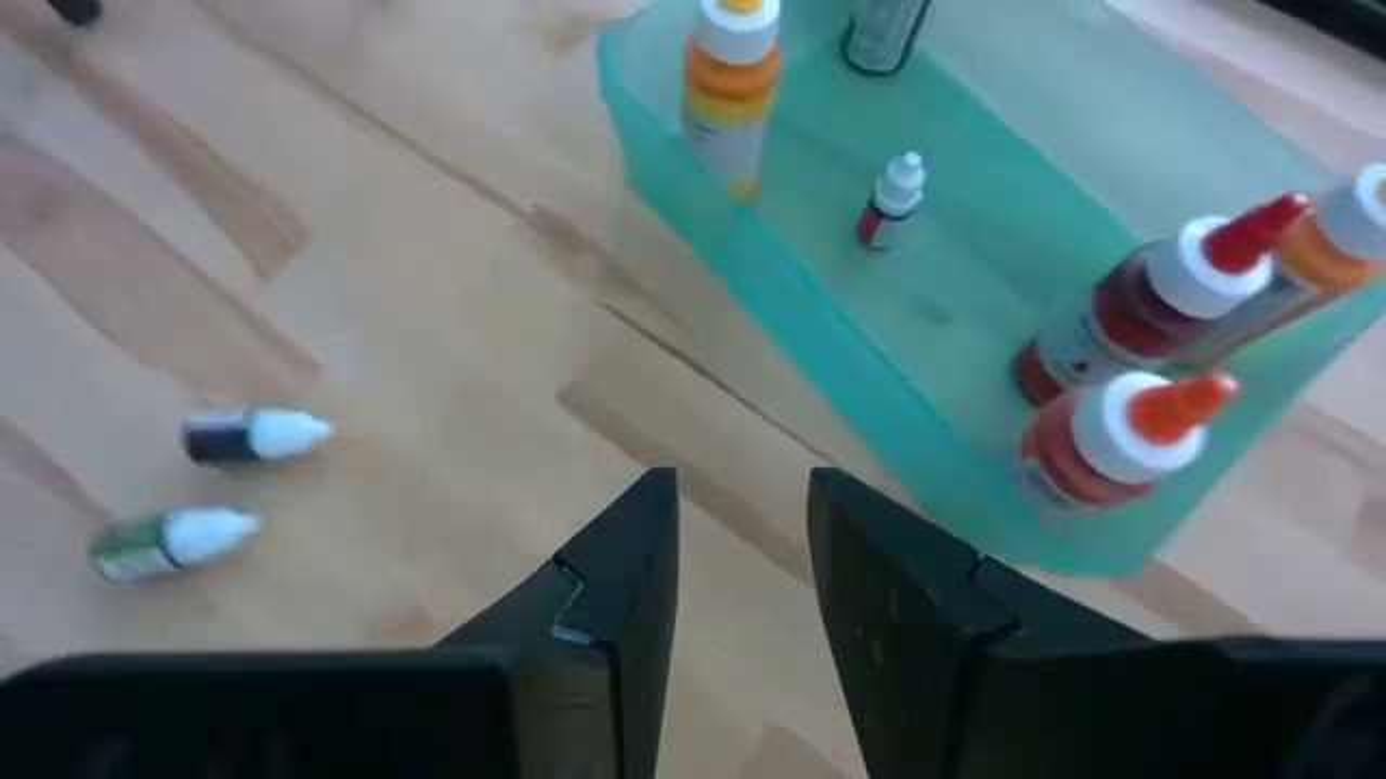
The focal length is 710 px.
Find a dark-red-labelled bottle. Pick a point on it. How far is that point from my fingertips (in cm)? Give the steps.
Where the fingertips would meet: at (759, 508), depth: about 10.9 cm
Dark-red-labelled bottle: at (1196, 273), depth: about 19.9 cm
Forward = object depth - fingertip depth = 19.9 - 10.9 = 9.0 cm
Right of the fingertips: about 13.3 cm
Down from the fingertips: about -5.1 cm
Distance = sqrt(forward^2 + right^2 + down^2) = sqrt(9.0^2 + 13.3^2 + (-5.1)^2) = 16.8 cm
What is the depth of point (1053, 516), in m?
0.214
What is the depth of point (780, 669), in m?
0.245
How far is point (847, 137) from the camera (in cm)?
33.1
